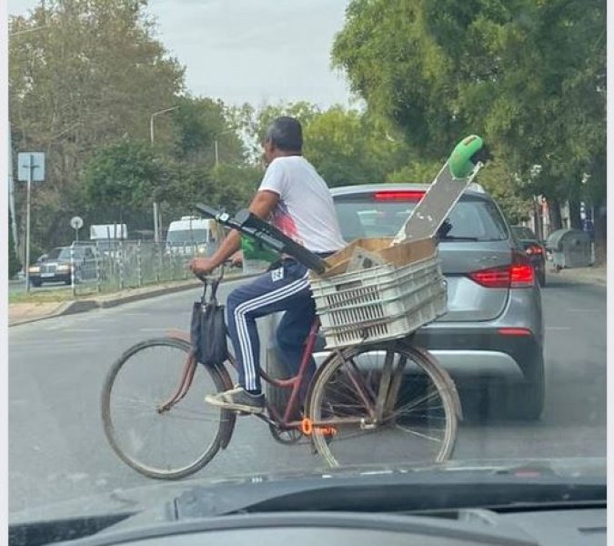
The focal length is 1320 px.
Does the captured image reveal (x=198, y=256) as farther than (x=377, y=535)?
Yes

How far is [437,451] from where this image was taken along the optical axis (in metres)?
6.54

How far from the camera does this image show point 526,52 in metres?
15.9

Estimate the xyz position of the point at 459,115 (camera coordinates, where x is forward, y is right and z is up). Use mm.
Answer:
(13617, 1582, 1634)

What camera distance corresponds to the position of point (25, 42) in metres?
7.97

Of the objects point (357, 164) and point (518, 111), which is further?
point (518, 111)

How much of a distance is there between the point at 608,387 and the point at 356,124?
98.9 inches

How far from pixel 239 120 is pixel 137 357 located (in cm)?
199

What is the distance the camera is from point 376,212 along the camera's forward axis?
24.9 ft

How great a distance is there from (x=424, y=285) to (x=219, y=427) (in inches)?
49.2

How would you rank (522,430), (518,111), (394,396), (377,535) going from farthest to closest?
(518,111) > (522,430) > (394,396) > (377,535)

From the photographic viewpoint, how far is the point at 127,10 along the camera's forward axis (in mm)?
8203

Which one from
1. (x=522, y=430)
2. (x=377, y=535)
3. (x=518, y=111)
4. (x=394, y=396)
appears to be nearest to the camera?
(x=377, y=535)

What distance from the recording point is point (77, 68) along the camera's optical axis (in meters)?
9.12

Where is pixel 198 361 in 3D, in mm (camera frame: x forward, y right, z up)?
(6523, -537, -440)

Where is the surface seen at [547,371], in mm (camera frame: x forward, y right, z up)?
(10672, 1948, -801)

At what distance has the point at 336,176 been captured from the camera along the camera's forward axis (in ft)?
26.9

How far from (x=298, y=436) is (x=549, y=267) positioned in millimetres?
14416

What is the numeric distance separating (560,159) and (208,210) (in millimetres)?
13600

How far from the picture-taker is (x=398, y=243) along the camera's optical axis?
20.4 feet

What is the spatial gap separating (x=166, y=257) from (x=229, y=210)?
2.58 metres

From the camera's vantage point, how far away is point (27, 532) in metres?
2.94

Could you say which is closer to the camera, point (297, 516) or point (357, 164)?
point (297, 516)
